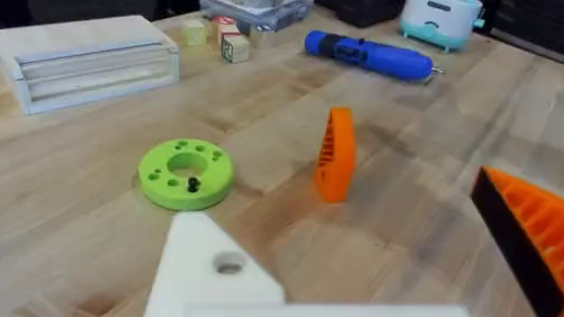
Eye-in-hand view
> What depth does the camera see pixel (x=253, y=90) at? Roughly is fine.
0.56 m
> Not the pixel distance, the real one: how far is pixel (x=300, y=269) from pixel (x=258, y=133)? Roughly is fine.
0.19 m
> Pixel (x=446, y=187) and pixel (x=300, y=269): which is further from the camera?
pixel (x=446, y=187)
> Kindly provide the distance between pixel (x=253, y=90) and pixel (x=446, y=187). Roughly is fine.
0.28 m
> distance camera pixel (x=161, y=9)
Roughly is fine.
2.78 m
> What's the camera depth reading for pixel (x=221, y=160)? Roughly is fine.
0.40 m
